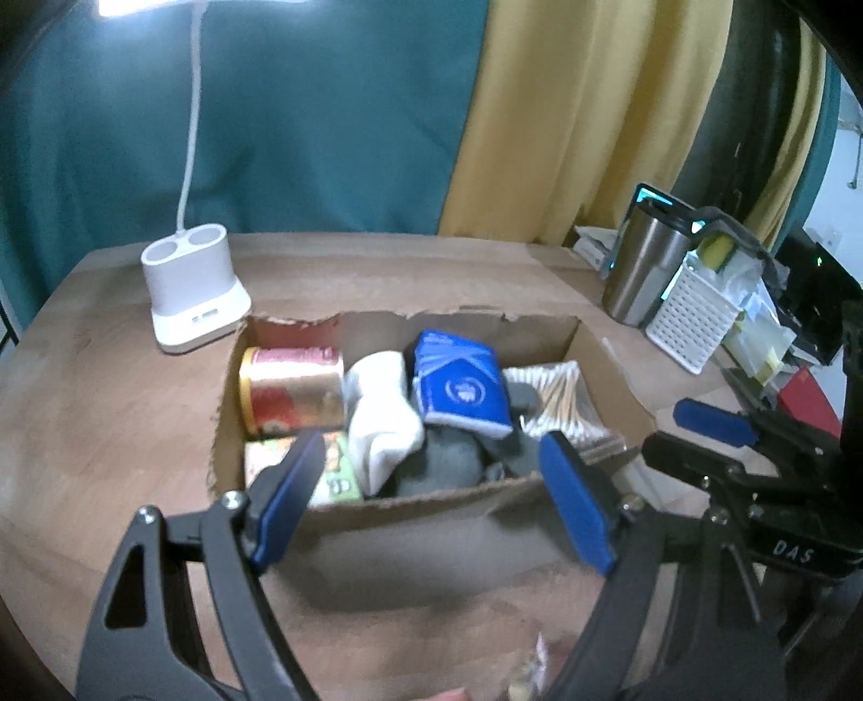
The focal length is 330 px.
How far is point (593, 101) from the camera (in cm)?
34.0
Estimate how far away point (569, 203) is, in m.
0.49
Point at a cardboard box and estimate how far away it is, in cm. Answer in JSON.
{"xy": [418, 597], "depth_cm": 14.7}
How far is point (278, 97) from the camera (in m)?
0.27
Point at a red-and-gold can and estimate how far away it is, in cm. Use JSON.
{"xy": [289, 387], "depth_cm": 17.1}
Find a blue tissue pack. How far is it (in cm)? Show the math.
Pixel: (459, 387)
Endpoints: (414, 373), (506, 393)
Span in pixels = sqrt((506 - 414)^2 + (393 - 373)^2) = 94 px
True span ≈ 5.9 cm
Depth = focal length * true span / span in pixels = 330 * 5.9 / 94 = 20.7 cm
